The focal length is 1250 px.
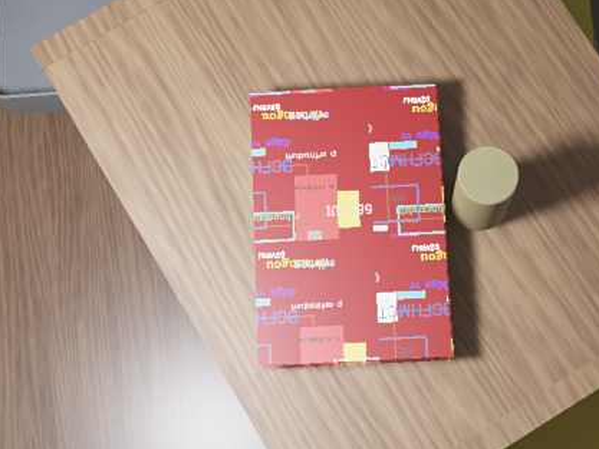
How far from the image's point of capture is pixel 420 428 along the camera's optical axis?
76.4cm

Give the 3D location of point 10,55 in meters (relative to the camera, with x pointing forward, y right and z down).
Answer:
(1.168, -0.263, -0.155)

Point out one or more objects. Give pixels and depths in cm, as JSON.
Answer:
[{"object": "book", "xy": [349, 227], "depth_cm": 76.4}, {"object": "cylinder", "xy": [484, 187], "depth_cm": 71.0}]

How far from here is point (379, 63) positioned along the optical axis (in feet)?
2.66

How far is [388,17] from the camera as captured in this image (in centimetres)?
81.7

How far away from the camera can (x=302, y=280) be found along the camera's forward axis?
760mm

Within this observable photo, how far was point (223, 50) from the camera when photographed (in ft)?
2.69

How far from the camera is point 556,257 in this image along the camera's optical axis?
2.553 feet

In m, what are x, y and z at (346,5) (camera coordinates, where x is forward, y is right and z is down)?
(0.821, 0.031, -0.144)

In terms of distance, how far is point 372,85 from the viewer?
80.9 cm

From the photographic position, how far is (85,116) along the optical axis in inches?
32.22
